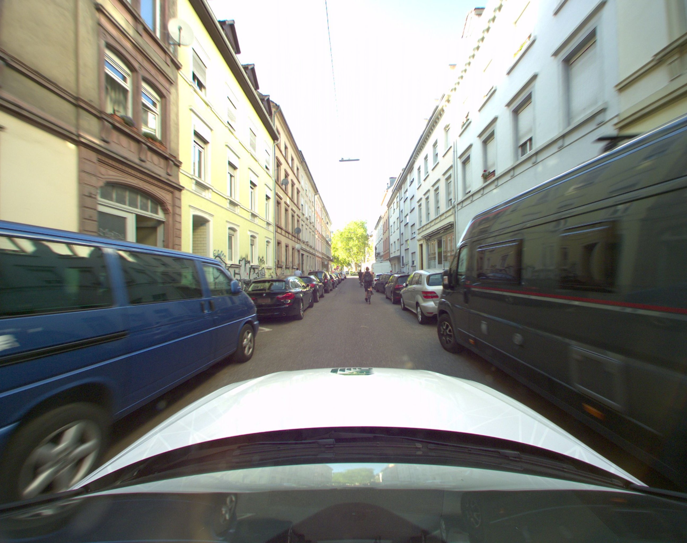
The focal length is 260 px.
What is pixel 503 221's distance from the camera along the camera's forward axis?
298 cm

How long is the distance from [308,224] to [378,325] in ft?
98.8

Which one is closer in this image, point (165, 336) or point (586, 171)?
point (586, 171)

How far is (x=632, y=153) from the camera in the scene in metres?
1.65

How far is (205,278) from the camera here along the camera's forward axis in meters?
3.57

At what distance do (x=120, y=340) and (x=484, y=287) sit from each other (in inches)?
155

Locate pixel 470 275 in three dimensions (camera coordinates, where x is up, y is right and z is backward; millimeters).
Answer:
(-75, 1785, -3767)

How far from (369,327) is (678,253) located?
596cm

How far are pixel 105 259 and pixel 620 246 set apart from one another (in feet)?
12.6

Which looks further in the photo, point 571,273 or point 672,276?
point 571,273

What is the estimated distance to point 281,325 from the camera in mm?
7641

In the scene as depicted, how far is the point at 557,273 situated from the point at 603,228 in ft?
1.56

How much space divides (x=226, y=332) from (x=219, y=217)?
950cm

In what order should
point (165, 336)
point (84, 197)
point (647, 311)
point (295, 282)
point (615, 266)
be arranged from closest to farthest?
point (647, 311), point (615, 266), point (165, 336), point (84, 197), point (295, 282)

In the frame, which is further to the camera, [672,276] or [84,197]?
[84,197]

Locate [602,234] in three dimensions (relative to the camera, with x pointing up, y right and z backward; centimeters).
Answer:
(24, 177, -179)

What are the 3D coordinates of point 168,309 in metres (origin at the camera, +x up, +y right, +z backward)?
(-0.42, -1.92, -2.74)

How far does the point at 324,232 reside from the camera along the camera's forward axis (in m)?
55.1

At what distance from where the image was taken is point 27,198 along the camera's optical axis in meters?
4.81

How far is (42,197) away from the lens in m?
5.05

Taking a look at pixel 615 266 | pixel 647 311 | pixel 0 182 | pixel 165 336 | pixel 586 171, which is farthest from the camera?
pixel 0 182

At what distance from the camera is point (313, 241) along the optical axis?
40116 millimetres

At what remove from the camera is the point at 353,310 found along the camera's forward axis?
10.0 meters
